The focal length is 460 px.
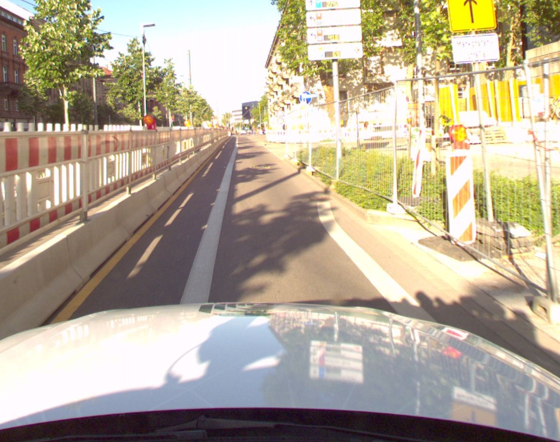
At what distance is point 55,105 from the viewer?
57.5 meters

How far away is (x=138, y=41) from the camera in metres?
20.7

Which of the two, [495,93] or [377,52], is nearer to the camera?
[495,93]

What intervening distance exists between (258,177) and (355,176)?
474 cm

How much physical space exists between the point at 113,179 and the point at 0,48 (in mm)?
58146

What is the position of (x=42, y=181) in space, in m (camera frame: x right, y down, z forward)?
(-2.17, -0.34, 3.97)

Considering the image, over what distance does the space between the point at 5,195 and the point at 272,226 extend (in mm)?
4558

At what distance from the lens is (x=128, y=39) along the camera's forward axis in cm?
2051

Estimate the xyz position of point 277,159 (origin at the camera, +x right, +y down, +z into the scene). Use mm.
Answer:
(-221, -2952, 22107)

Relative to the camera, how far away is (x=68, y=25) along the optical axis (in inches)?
436

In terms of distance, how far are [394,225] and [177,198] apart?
5014 millimetres

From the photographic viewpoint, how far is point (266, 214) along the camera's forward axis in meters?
8.35

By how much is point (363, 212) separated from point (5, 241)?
226 inches

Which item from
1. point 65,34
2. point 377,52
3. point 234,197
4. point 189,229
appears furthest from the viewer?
point 377,52

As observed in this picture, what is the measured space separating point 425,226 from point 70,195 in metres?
4.96

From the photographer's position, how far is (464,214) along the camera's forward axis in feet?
19.2

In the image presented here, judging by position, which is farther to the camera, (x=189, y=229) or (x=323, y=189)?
(x=323, y=189)

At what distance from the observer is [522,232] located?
5.63 m

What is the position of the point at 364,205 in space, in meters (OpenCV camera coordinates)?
(1.40, -0.28, 8.16)

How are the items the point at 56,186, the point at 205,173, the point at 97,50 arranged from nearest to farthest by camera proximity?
the point at 56,186 → the point at 97,50 → the point at 205,173

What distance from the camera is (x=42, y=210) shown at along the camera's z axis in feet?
13.2

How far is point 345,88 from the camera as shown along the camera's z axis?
4031 centimetres

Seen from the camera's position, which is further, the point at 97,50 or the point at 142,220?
the point at 97,50
